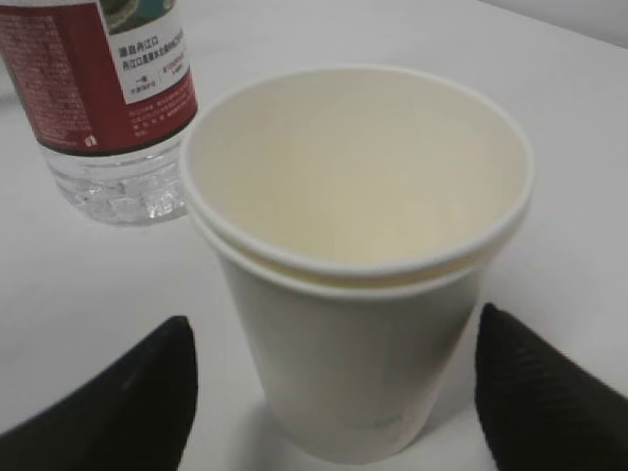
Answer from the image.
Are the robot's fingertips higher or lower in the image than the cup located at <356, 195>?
lower
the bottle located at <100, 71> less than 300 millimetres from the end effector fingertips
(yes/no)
yes
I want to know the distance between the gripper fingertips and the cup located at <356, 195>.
about 45 millimetres
